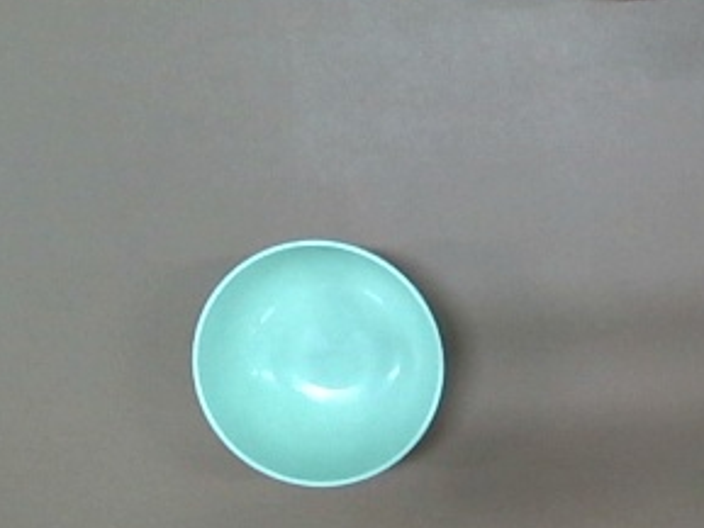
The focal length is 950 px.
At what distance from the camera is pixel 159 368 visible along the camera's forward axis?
0.589 meters

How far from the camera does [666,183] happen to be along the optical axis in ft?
1.698

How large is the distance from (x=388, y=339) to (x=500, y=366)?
6.7 centimetres

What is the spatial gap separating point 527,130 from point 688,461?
0.216 meters

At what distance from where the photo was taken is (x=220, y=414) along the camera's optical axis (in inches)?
21.33

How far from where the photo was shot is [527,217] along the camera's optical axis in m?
0.536

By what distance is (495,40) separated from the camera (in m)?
0.528

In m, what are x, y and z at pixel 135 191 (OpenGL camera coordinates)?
(-0.124, 0.042, -0.578)

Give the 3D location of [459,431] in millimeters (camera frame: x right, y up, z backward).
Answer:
(64, -100, -558)

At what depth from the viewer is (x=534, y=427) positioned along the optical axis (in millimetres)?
548

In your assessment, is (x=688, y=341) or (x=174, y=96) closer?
(x=688, y=341)

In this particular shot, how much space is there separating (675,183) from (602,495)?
7.46 inches

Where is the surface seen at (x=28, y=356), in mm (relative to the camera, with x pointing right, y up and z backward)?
(-192, -56, -602)

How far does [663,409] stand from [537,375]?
3.04 inches

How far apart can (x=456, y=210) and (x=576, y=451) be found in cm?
15.9

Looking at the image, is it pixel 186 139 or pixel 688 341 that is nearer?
pixel 688 341

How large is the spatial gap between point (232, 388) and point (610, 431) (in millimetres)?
220

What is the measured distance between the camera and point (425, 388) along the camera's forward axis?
53.6cm

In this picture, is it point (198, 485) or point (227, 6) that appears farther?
point (198, 485)

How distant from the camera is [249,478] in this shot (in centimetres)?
58.6

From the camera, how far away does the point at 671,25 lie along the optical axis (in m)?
0.508
